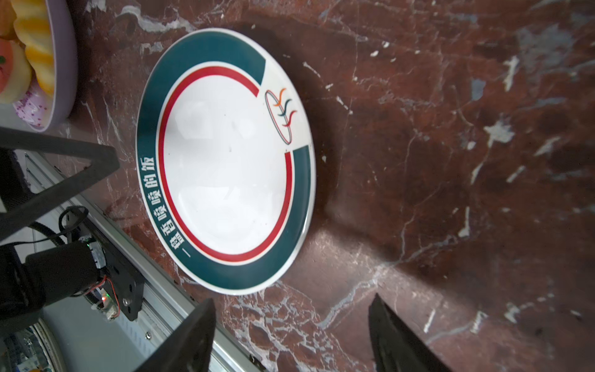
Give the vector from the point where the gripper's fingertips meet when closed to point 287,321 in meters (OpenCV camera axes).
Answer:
(-0.003, 0.050, 0.073)

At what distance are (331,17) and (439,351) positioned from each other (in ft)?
0.617

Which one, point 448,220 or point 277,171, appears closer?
point 448,220

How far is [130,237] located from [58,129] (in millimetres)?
217

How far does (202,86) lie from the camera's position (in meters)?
0.165

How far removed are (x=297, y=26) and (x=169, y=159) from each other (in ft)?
0.508

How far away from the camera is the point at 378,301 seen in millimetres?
90

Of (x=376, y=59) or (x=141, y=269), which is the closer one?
(x=376, y=59)

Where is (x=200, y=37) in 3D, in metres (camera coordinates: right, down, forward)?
(-0.062, -0.096, 0.144)

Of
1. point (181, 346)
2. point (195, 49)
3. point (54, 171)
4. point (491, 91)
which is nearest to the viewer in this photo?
point (181, 346)

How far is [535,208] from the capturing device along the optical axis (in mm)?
92

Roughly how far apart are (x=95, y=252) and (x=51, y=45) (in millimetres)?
232

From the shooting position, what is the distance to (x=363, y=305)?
0.445 feet

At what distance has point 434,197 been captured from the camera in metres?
0.109

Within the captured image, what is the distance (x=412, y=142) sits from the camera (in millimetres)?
110

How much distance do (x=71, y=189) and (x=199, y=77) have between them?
0.111m

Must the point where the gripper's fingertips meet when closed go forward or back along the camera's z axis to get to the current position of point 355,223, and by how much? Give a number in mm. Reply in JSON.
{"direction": "forward", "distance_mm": 36}

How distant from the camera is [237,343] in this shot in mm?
207

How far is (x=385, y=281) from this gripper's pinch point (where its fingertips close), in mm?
65

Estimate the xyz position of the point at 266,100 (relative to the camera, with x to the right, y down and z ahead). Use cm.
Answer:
(-1.6, -5.4, 13.8)

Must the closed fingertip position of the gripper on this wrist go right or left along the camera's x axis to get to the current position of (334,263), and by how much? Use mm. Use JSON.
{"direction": "right", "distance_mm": 29}

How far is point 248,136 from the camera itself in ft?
0.507

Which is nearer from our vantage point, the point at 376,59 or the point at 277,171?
the point at 376,59

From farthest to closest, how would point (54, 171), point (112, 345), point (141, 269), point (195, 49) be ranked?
point (54, 171) > point (112, 345) > point (141, 269) > point (195, 49)

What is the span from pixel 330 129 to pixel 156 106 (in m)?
0.158

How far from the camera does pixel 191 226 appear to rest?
0.652 feet

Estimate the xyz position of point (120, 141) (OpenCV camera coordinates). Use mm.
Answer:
(-200, -50, 246)
